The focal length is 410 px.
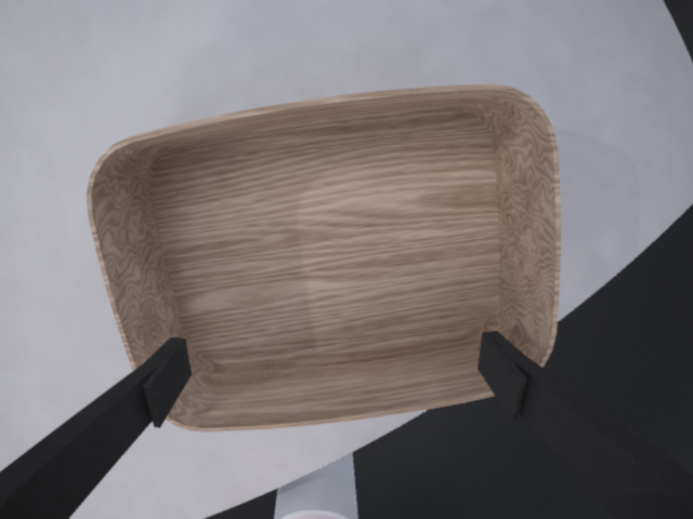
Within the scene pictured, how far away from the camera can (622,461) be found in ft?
0.224

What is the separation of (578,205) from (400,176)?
15.3 cm

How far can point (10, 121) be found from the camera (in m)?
0.246

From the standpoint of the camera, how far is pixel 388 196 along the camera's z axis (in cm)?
27.9

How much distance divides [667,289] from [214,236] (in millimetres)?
1823

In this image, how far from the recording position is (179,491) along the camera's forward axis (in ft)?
1.149

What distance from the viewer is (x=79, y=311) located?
0.962 ft

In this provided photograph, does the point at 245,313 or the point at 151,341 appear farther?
the point at 245,313

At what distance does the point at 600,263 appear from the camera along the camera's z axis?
30.5 cm

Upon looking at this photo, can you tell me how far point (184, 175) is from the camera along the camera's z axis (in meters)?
0.267

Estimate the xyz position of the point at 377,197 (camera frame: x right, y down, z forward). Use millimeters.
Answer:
(22, -43, 279)

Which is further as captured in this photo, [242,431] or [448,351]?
[242,431]

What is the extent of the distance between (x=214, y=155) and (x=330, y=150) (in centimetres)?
8.1

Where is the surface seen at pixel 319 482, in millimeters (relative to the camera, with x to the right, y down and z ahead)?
(-26, 233, 378)

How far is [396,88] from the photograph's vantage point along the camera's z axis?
262 mm

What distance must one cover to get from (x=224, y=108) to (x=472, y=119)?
17.4cm

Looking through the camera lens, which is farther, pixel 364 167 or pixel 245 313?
pixel 245 313
